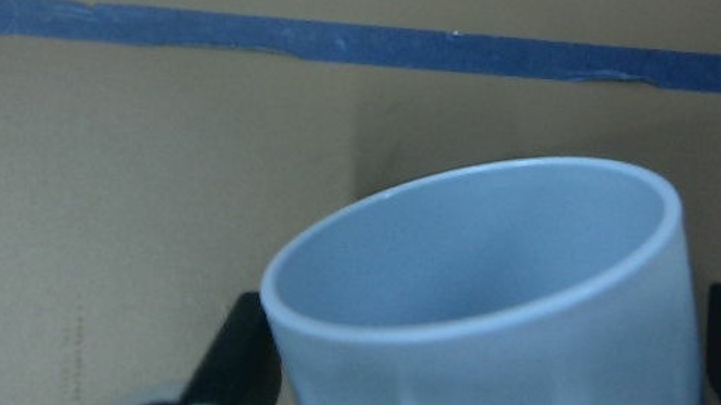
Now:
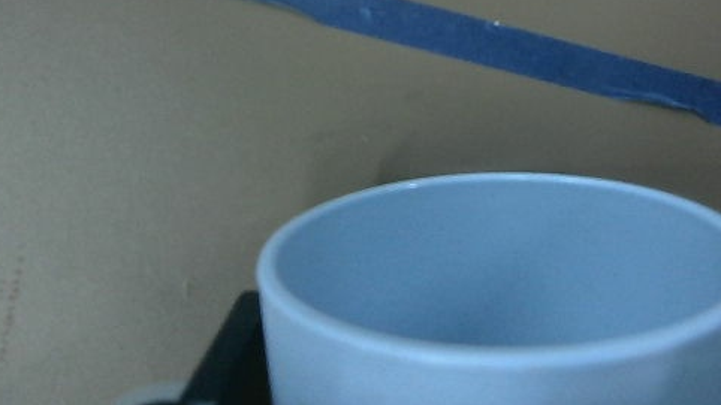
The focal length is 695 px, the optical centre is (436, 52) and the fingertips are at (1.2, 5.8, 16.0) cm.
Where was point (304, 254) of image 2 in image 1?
[305, 270]
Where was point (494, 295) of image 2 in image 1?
[491, 271]
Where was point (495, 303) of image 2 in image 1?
[495, 278]
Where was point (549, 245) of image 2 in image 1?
[533, 219]
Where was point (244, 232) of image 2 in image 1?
[267, 252]
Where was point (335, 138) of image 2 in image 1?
[333, 157]
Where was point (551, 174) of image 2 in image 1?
[520, 159]
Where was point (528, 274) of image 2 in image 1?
[517, 249]
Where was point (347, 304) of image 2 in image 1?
[358, 304]
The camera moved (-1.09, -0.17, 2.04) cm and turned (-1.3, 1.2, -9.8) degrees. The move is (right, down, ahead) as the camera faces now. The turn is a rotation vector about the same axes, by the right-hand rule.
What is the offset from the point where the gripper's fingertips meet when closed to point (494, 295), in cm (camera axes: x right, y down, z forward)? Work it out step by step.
Same point in image 1: (491, 271)
Lens distortion: small
Corrected for the turn = (491, 271) rotated by (1.3, -1.2, 9.8) degrees = (440, 259)
Shift in x = 440 - 494 = -54 px
Pixels from centre = 440 - 436 = 4 px
Depth = (focal length * move right - pixels from centre * move ahead) / shift = (695 * (-1.09) - 4 * 2.04) / (-54) = (-757.55 - 8.16) / (-54) = -765.71 / (-54) = 14.2 cm
Right of the camera = (x - centre x) * depth / focal length = (494 - 436) * 14.2 / 695 = 1.2 cm
Down from the camera = (y - centre y) * depth / focal length = (295 - 52) * 14.2 / 695 = 5.0 cm
From the fingertips = (right, down, depth) - fingertips = (1.2, 5.0, 14.2) - (1.2, 5.8, 16.0) = (0.0, -0.8, -1.8) cm
Between the fingers? maybe
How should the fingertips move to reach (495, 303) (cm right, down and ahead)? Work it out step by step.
Same point in image 1: (495, 278)
Lens distortion: small
Corrected for the turn = (495, 278) rotated by (1.3, -1.2, 9.8) degrees = (442, 266)
Shift in x = 442 - 495 = -53 px
Pixels from centre = 442 - 436 = 6 px
Depth = (focal length * move right - pixels from centre * move ahead) / shift = (695 * (-1.09) - 6 * 2.04) / (-53) = (-757.55 - 12.24) / (-53) = -769.79 / (-53) = 14.5 cm
Right of the camera = (x - centre x) * depth / focal length = (495 - 436) * 14.5 / 695 = 1.2 cm
Down from the camera = (y - centre y) * depth / focal length = (303 - 52) * 14.5 / 695 = 5.2 cm
From the fingertips = (right, down, depth) - fingertips = (1.2, 5.2, 14.5) - (1.2, 5.8, 16.0) = (0.0, -0.6, -1.5) cm
Between the fingers? yes
